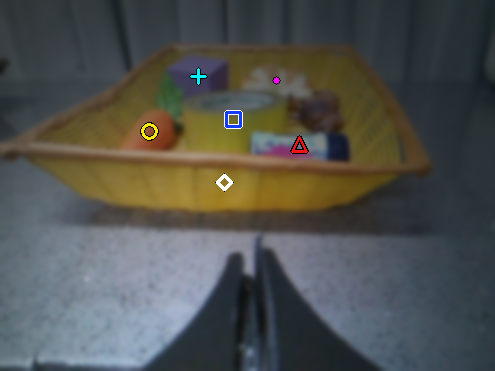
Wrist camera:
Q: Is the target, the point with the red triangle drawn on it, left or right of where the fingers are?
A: Right
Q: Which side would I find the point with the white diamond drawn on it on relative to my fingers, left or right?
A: Left
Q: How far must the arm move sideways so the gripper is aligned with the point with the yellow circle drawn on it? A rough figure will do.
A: Left: 4 inches
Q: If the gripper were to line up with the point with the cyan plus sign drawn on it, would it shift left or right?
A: Left
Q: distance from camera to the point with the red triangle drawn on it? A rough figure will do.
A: Approx. 12 inches
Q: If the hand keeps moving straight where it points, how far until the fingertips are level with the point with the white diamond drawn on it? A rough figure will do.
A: Approx. 6 inches
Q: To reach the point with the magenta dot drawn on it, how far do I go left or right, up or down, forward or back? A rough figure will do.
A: Right: 1 inch, up: 1 inch and forward: 16 inches
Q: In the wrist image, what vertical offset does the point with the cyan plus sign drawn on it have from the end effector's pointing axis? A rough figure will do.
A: Up: 1 inch
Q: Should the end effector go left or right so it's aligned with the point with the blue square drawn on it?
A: Left
